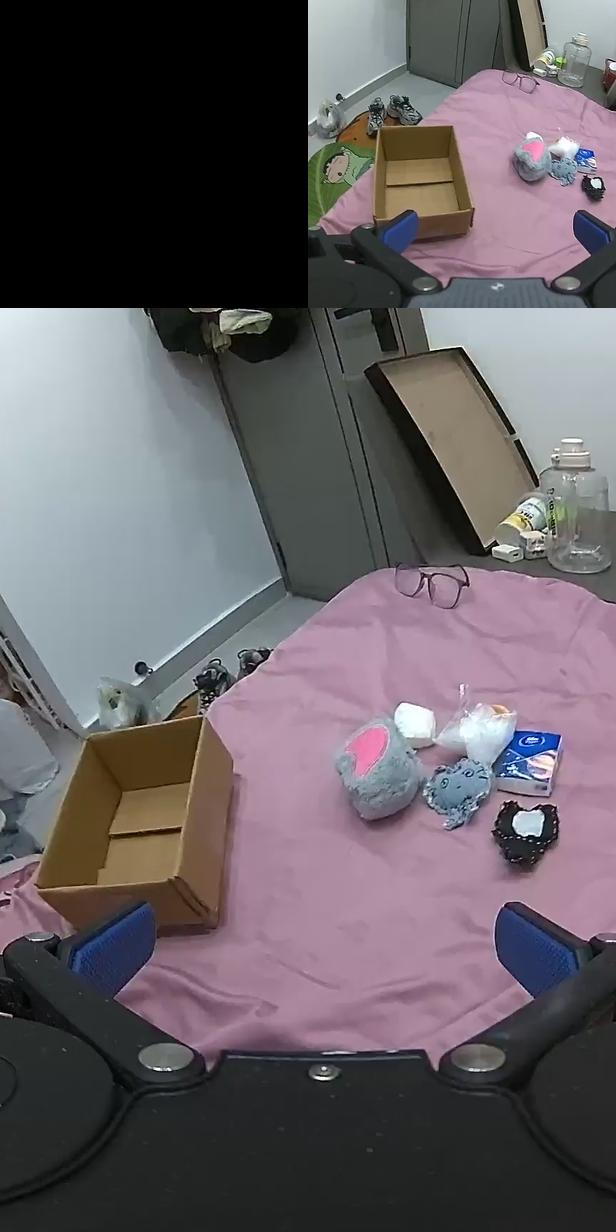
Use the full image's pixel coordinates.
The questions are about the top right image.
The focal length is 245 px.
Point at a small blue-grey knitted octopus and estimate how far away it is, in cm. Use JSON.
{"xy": [565, 170], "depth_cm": 53.8}
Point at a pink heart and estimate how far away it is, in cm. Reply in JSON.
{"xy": [531, 162], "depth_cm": 49.3}
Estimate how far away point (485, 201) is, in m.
0.484
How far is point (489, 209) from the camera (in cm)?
47.2
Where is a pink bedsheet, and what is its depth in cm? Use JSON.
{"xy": [532, 230], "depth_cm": 44.4}
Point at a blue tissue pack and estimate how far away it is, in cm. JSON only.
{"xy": [587, 160], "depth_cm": 56.7}
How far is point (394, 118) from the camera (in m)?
1.328
